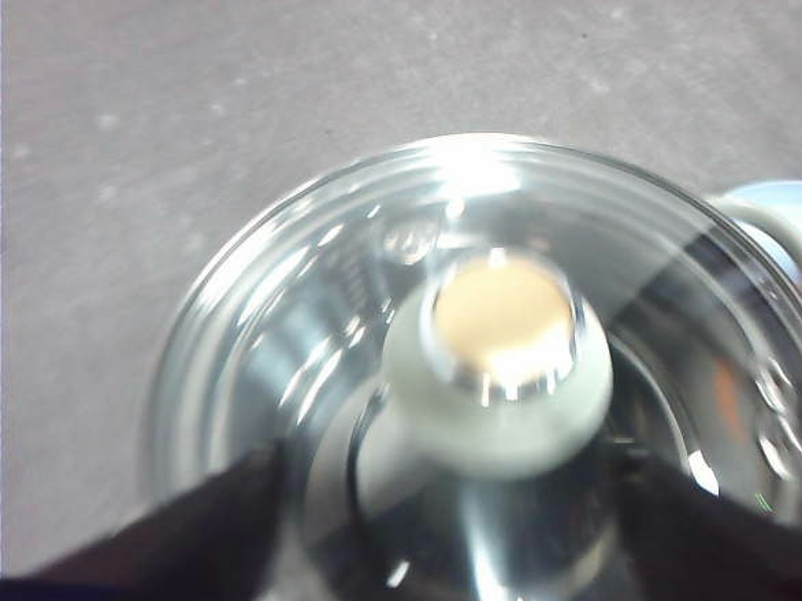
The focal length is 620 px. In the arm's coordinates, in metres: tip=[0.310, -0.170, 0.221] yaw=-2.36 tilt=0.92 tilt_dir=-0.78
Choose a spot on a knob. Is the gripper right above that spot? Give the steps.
Knob: at (496, 367)
Spot straight below the gripper: (453, 539)
Gap right in the picture ~ 0.012 m
Gap up in the picture ~ 0.026 m
Picture right, in the arm's axes = (cos(yaw), sin(yaw)) = (cos(-2.36), sin(-2.36)) = (-0.710, -0.704)
Picture up, in the arm's axes = (-sin(yaw), cos(yaw)) = (0.704, -0.710)
Move = gap right * picture right + gap up * picture up = 0.012 * (-0.710, -0.704) + 0.026 * (0.704, -0.710) = (0.010, -0.027) m
Goal = tip + move = (0.310, -0.170) + (0.010, -0.027) = (0.320, -0.197) m
Distance to move = sqrt(0.010**2 + (-0.027)**2) = 0.029 m
Lined up (within 0.02 m)? 0.029 >= 0.02, so no
